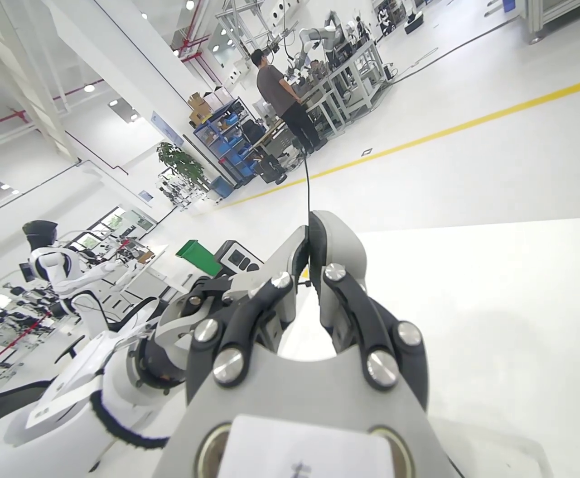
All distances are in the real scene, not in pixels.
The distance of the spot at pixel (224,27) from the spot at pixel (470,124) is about 3.91 metres.
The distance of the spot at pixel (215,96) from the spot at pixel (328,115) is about 2.65 metres.
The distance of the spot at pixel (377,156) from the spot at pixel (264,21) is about 3.75 metres.
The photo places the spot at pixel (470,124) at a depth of 1.76 metres.
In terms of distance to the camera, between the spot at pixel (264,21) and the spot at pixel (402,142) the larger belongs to the spot at pixel (264,21).
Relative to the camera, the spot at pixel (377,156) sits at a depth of 2.30 metres.
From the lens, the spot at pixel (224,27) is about 3.27 metres away.
